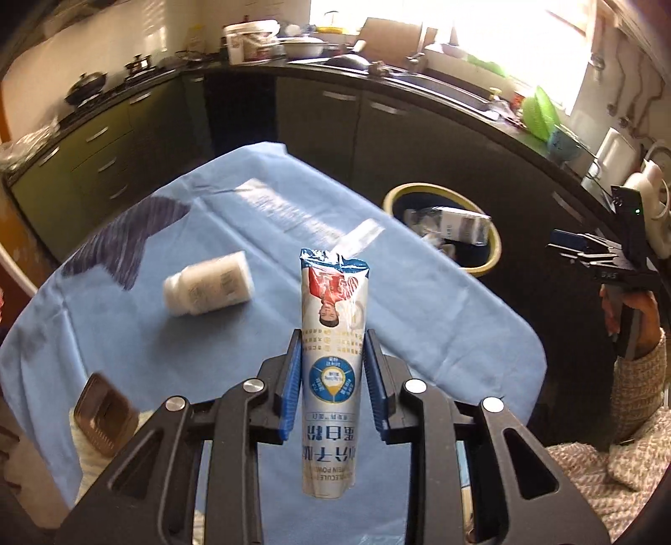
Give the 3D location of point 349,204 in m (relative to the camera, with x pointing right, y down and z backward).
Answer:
(0.023, -0.098, -0.351)

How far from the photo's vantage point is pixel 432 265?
300 mm

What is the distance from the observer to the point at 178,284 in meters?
0.210

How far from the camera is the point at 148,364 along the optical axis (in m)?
0.198

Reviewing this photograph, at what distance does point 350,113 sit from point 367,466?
90.6 cm

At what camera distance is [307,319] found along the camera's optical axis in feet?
0.358

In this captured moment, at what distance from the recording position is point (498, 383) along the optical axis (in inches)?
8.49

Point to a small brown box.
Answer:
(105,413)

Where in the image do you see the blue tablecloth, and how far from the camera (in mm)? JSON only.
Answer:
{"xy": [420, 315], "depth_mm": 259}

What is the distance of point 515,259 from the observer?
2.307ft

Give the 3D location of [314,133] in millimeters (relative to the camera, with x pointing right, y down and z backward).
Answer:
(-70, -546, -894)

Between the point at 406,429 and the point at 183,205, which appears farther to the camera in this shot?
the point at 183,205

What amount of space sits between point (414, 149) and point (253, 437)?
2.702 feet

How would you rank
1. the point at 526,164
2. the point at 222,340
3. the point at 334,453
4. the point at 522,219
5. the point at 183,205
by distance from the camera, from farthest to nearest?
1. the point at 522,219
2. the point at 526,164
3. the point at 183,205
4. the point at 222,340
5. the point at 334,453

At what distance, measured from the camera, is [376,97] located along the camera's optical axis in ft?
2.125

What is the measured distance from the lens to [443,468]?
42 mm

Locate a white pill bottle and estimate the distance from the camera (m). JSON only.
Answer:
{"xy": [210, 283], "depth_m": 0.212}

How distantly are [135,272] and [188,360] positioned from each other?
0.486ft

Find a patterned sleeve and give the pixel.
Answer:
[621,461]

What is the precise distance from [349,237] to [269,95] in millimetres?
940

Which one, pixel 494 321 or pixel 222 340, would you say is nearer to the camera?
pixel 222 340

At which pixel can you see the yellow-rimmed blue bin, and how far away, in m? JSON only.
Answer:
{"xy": [491, 260], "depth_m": 0.379}
